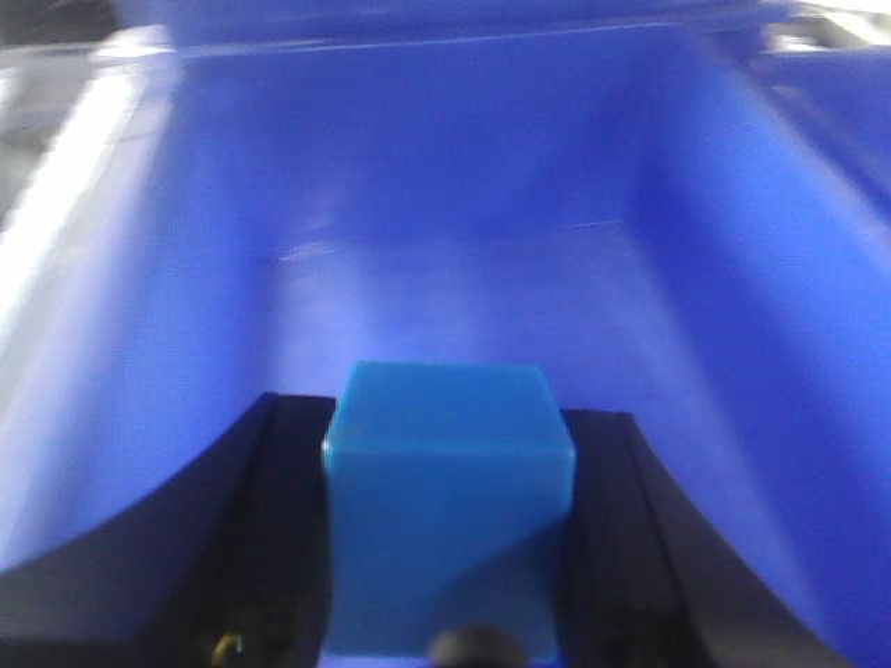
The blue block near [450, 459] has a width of 3.1 centimetres.
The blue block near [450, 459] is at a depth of 9.1 centimetres.
